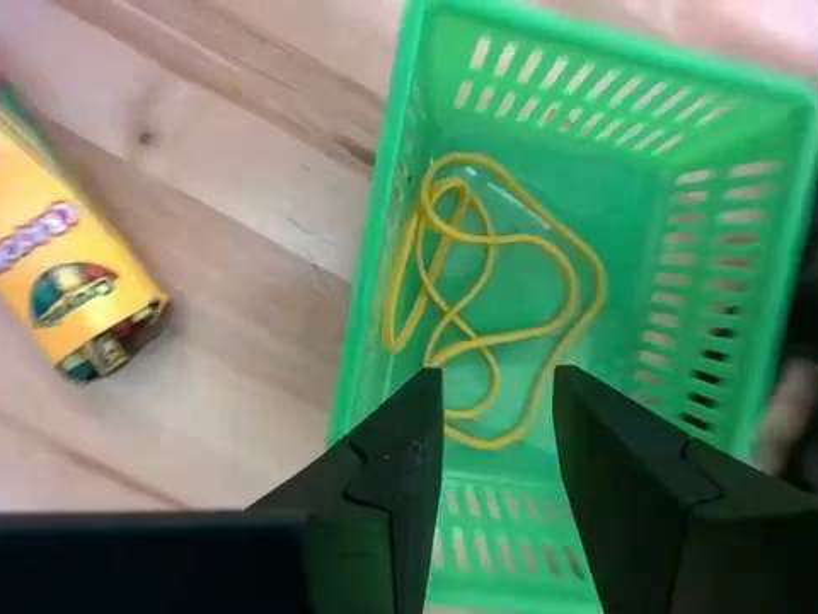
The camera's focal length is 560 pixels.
sideways and vertical correction to aim the gripper at the green bin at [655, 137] in m? Just the number. Positive means left and down.
(-0.052, -0.044)
How far forward, along the gripper's axis, is the green bin from the tips of the jaws in m? Just the number.
0.091
How much more forward travel do the fingers need to be level with the yellow crayon box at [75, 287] in m? Just the number.
0.056
up or down, end-effector frame, gripper line to the yellow crayon box, how far
In m, please. Just the number. Count down as positive.
-0.004
Could you work out how far sideways the hand needs to shift to line up with the yellow crayon box in m? Just the number. Use signs: + is left.
+0.123
